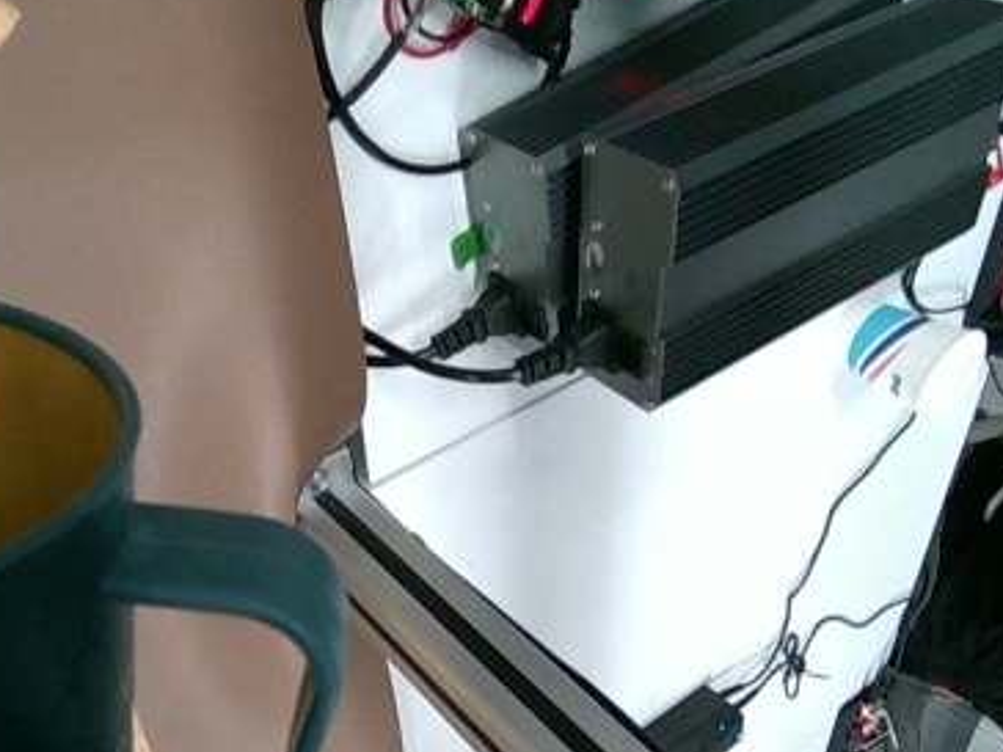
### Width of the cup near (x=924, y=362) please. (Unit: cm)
6.0 cm

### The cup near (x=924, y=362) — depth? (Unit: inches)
28.9 in

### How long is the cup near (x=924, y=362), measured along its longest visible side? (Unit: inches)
3.6 in

